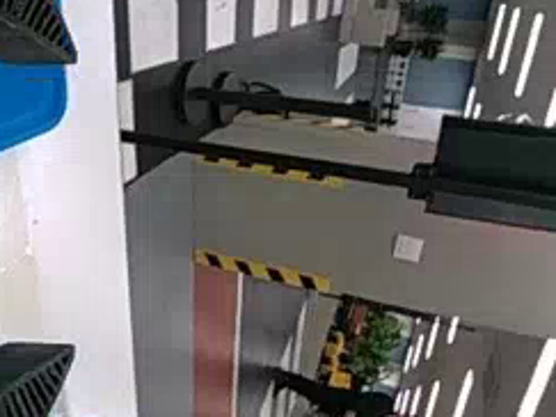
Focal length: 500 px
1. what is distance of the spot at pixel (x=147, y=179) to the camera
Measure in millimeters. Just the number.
2189
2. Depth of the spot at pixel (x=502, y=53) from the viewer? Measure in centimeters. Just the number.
950
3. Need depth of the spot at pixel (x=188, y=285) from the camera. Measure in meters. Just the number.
2.92
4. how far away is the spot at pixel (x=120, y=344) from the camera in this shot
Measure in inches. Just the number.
26
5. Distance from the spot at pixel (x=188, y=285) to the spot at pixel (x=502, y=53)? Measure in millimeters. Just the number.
8798
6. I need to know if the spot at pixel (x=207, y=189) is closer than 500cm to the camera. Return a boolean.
true
